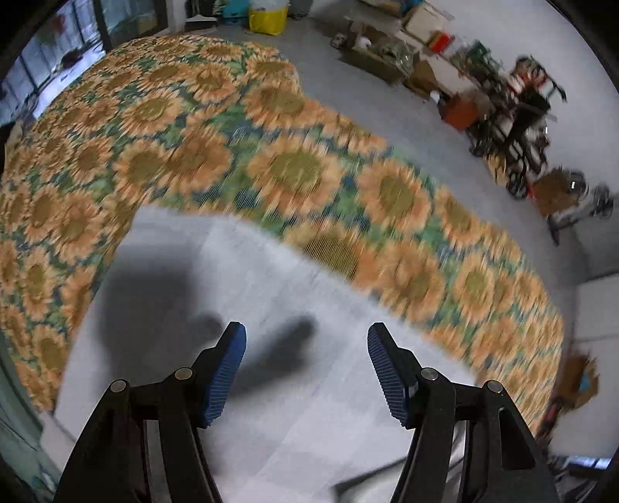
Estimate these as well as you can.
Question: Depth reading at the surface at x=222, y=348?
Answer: 3.6 inches

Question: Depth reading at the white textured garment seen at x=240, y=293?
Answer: 6.1 inches

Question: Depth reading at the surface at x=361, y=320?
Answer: 6.7 inches

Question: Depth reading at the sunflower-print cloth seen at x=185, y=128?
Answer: 7.3 inches

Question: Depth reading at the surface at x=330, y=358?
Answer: 6.4 inches

